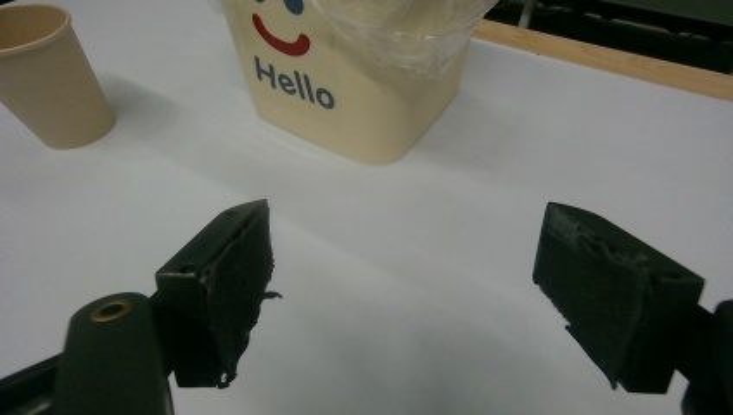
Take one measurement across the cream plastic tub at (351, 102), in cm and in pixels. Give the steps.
True size ≈ 15.9 cm
Opposite edges: (240, 56), (444, 108)
Size in the image = √((444 − 240)² + (108 − 56)²) = 211 px
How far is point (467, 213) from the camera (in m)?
0.249
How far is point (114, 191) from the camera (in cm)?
26.4
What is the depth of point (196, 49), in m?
0.394
